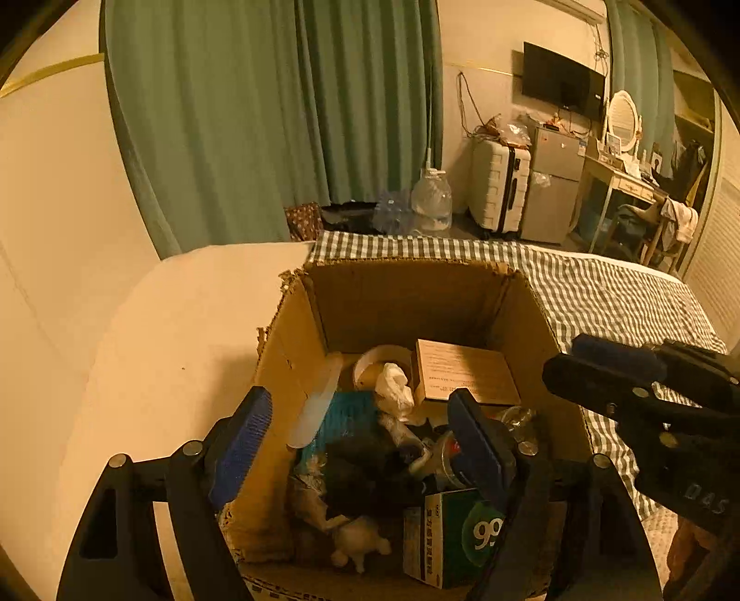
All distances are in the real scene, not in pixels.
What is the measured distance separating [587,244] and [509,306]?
2.144 meters

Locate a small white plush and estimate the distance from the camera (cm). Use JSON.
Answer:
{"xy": [358, 542], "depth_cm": 18.9}

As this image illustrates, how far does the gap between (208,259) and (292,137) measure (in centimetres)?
136.7

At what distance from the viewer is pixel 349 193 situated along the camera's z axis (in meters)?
2.044

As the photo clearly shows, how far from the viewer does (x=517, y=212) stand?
1.513 metres

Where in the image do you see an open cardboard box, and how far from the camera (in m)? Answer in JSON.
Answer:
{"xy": [407, 296], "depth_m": 0.284}

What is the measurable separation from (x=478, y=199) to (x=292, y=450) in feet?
6.101

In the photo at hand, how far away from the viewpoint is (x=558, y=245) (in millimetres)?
1621

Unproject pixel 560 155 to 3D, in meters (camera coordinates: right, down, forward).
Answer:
(1.221, -0.979, 1.189)

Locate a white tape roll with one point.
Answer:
(375, 365)

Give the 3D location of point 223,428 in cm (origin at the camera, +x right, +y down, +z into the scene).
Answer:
(-4.5, 3.7, 8.3)

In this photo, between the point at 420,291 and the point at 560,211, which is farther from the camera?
the point at 560,211

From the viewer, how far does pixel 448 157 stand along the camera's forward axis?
5.579 feet

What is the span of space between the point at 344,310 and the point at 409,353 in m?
0.093

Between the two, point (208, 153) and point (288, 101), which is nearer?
point (208, 153)

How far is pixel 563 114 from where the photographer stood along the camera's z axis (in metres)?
1.219

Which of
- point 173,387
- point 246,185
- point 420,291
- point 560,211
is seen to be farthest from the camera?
point 560,211

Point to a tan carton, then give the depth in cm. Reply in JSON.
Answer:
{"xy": [467, 375], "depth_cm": 24.8}

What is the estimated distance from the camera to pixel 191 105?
1.880 feet

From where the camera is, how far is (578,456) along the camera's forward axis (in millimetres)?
133

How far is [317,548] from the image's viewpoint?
19.9cm
